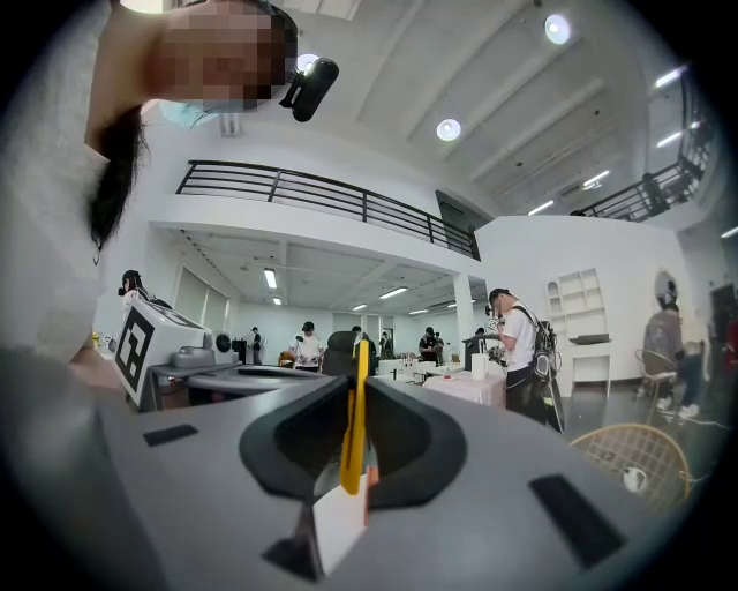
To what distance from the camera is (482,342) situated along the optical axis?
2.300 m

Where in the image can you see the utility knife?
(355, 419)

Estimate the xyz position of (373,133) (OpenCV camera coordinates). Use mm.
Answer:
(220, -3853, 3276)

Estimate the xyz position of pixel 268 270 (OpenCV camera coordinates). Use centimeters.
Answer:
(-190.5, -47.7, 320.0)

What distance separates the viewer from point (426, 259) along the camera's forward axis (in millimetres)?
3013

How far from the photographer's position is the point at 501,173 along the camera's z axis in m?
4.004

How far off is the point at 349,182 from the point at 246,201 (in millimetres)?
1914

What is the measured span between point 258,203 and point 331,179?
1.405 m

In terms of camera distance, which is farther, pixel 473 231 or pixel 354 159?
pixel 473 231

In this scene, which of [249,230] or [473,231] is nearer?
[249,230]

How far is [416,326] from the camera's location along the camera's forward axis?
588.8 cm

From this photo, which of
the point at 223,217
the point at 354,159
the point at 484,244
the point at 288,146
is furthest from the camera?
the point at 484,244

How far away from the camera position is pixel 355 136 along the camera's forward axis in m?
3.128

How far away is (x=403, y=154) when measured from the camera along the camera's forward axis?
3.595 meters

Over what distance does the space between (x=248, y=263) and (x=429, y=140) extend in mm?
5509

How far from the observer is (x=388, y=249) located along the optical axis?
8.915ft

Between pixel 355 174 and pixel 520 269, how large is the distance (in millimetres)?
3857

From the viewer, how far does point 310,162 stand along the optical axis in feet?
9.051
